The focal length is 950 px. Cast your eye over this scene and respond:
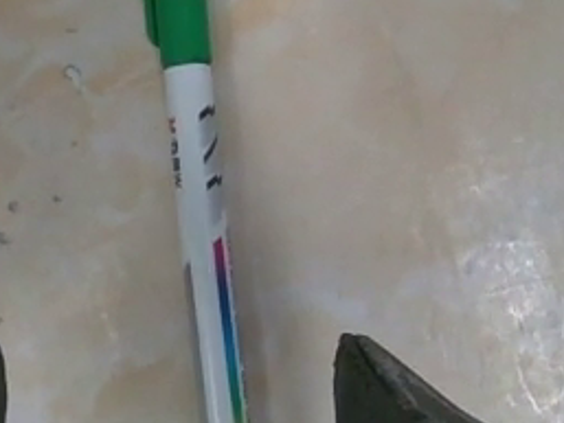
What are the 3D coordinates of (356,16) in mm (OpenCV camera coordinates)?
(16, -42, 210)

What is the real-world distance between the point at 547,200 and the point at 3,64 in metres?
0.123

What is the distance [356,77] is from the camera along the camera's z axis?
21.0 cm

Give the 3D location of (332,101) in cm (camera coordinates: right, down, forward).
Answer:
(1.1, -2.4, 20.9)

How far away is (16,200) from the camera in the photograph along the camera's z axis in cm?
21.0

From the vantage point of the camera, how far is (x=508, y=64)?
20.9cm

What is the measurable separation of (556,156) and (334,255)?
0.169ft

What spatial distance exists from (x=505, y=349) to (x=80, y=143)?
0.103 metres

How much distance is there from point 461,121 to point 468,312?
0.041 m

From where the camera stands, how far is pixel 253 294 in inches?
8.22

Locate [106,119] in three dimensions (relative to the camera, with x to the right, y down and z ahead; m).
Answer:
(-0.039, -0.020, 0.210)

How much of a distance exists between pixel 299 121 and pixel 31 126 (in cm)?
6.0

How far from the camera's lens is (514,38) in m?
0.209

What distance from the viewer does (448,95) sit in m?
0.209

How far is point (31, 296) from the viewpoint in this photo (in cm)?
20.9

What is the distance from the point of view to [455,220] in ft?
0.685

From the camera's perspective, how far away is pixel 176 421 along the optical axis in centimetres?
20.8
